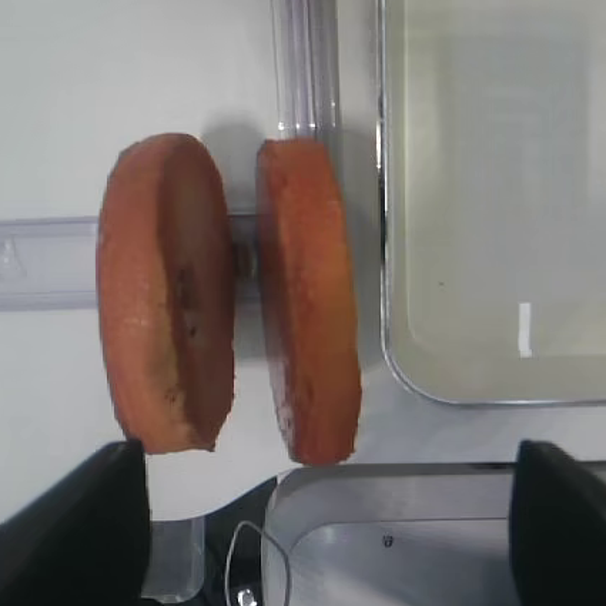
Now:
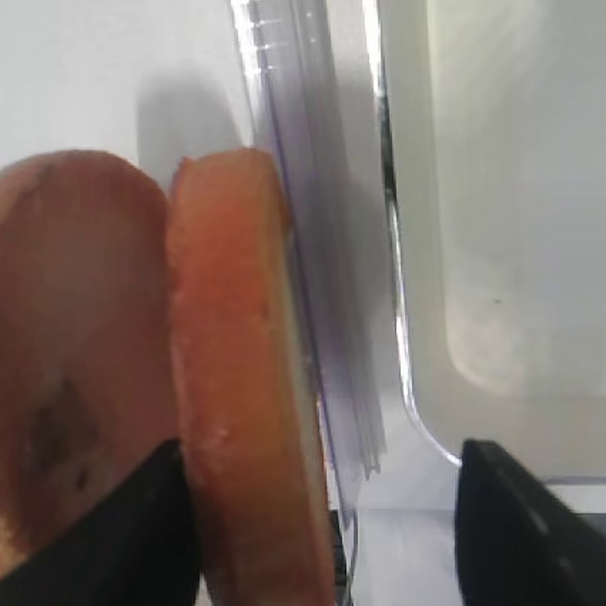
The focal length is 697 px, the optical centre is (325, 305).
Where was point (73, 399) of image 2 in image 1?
[191, 277]
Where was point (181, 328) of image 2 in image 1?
[290, 207]
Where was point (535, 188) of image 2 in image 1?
[465, 205]
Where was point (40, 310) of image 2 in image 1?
[182, 213]
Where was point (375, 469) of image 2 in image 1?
hidden
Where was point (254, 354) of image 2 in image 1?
[333, 221]
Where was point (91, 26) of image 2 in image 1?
[180, 77]
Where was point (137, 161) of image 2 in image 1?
hidden
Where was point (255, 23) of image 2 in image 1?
[292, 85]
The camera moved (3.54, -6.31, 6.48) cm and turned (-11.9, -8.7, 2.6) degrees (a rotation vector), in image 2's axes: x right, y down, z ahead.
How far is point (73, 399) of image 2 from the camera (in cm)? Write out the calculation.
Same point in image 1: (191, 277)
Lens distortion: small
Corrected for the turn = (191, 277) rotated by (11.9, 8.7, -2.6) degrees = (292, 134)
Disparity in y = 134 − 399 = -265 px
Pixels from centre = 134 − 305 = -171 px
Depth = (focal length × move down − pixels from centre × move ahead) / disparity = (697 × (-6.31) − (-171) × 6.48) / (-265) = (-4398.07 − (-1108.08)) / (-265) = -3289.99 / (-265) = 12.4 cm
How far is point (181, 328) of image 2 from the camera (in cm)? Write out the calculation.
Same point in image 1: (290, 207)
Lens distortion: small
Corrected for the turn = (290, 207) rotated by (11.9, 8.7, -2.6) degrees = (389, 51)
Disparity in y = 51 − 328 = -277 px
Pixels from centre = 51 − 305 = -254 px
Depth = (focal length × move down − pixels from centre × move ahead) / disparity = (697 × (-6.31) − (-254) × 6.48) / (-277) = (-4398.07 − (-1645.92)) / (-277) = -2752.15 / (-277) = 9.9 cm
